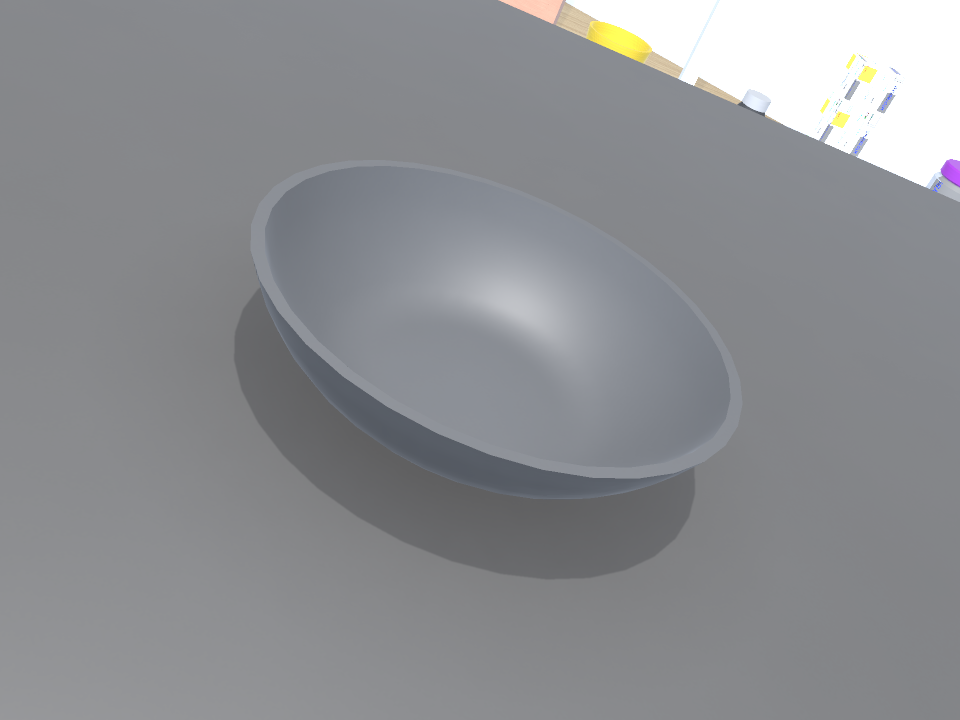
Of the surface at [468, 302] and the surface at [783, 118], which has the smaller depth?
Looks like the surface at [468, 302].

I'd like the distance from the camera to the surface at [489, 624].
It's roughly 0.197 m from the lens.

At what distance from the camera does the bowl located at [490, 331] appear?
Maybe 0.274 m.

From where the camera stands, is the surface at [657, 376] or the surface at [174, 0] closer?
The surface at [657, 376] is the nearer one.

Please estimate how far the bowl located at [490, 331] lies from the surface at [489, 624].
They're about 0.097 m apart.

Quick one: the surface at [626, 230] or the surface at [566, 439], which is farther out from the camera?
The surface at [626, 230], by depth.

